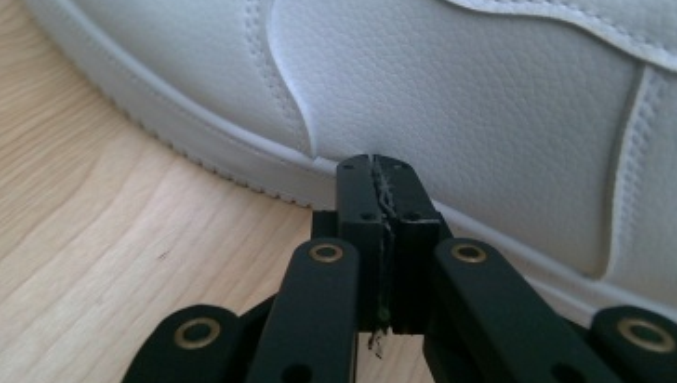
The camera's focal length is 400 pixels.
<question>Find the real distance, not the image one, between pixel (391,212) and pixel (309,97).
[A] 3.4 centimeters [B] 1.3 centimeters [C] 0.8 centimeters [D] 2.1 centimeters</question>
<answer>A</answer>
<question>distance camera pixel (391,212)
[A] 31.0 centimeters [B] 62.0 centimeters [C] 7.8 centimeters [D] 15.5 centimeters</question>
<answer>C</answer>
<question>How far does pixel (346,194) lie from the point of view of this shot?
[A] 8.1 centimeters [B] 4.6 centimeters [C] 14.4 centimeters [D] 25.6 centimeters</question>
<answer>A</answer>
<question>Give the depth of pixel (97,175) relative to the camera.
[A] 11.4 centimeters [B] 5.5 centimeters [C] 23.6 centimeters</question>
<answer>A</answer>
<question>Is the distance from the camera to pixel (99,179) smaller than the distance from the camera to pixel (309,97)?
[A] No [B] Yes</question>
<answer>A</answer>
